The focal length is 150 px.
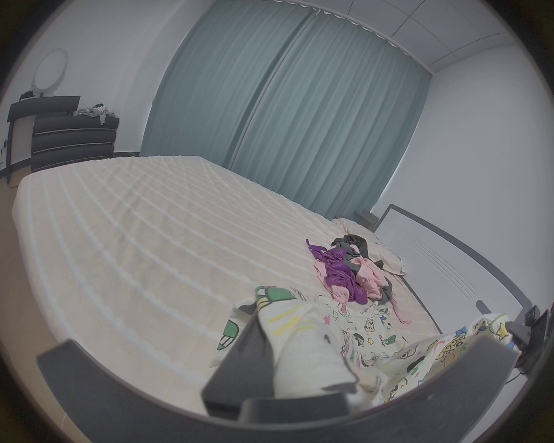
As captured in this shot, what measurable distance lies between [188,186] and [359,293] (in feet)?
2.859

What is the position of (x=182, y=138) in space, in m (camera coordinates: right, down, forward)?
(-1.175, -1.042, 1.535)

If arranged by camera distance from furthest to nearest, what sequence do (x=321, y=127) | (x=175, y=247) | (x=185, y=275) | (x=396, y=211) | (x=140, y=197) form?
1. (x=321, y=127)
2. (x=396, y=211)
3. (x=140, y=197)
4. (x=175, y=247)
5. (x=185, y=275)

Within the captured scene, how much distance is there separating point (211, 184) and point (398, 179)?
5.970 ft

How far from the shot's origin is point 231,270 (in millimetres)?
357

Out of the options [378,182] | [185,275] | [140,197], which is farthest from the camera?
[378,182]

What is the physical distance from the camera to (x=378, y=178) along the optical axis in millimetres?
1529

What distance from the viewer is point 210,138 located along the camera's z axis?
1.515m

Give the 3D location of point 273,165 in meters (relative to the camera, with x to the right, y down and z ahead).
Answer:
(-0.023, -0.600, 1.569)

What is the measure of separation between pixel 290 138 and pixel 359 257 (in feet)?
4.432

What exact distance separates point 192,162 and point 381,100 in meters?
2.045

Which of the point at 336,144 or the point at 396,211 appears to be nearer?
the point at 396,211

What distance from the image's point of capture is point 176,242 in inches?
13.47

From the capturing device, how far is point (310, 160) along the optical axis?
1505 millimetres

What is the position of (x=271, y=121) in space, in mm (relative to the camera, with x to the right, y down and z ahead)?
(-44, -1053, 1404)

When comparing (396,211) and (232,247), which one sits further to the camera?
(396,211)

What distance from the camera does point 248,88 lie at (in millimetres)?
1283

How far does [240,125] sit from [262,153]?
40.8cm

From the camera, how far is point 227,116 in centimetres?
141.1

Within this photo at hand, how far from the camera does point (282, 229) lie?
712 millimetres

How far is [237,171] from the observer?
162.8cm

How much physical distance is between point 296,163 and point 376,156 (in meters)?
0.945

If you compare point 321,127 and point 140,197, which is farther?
point 321,127
